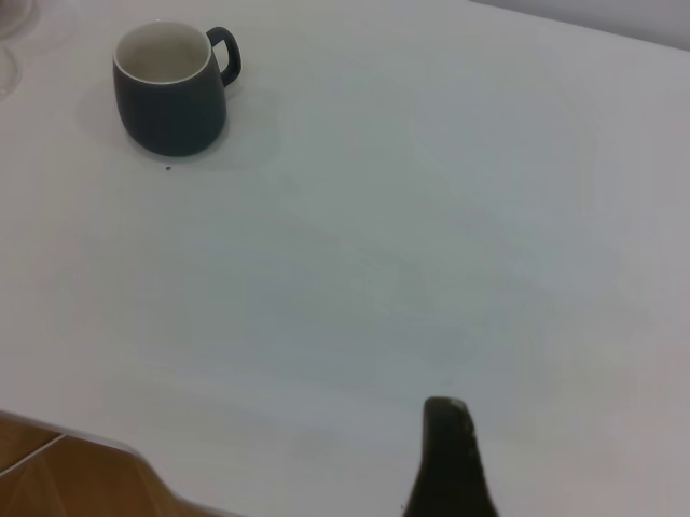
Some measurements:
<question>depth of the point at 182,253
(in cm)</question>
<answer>54.6</answer>
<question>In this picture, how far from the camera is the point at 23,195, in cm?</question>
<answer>56.8</answer>
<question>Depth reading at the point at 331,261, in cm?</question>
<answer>55.0</answer>
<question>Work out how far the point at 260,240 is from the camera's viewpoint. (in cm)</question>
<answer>55.6</answer>
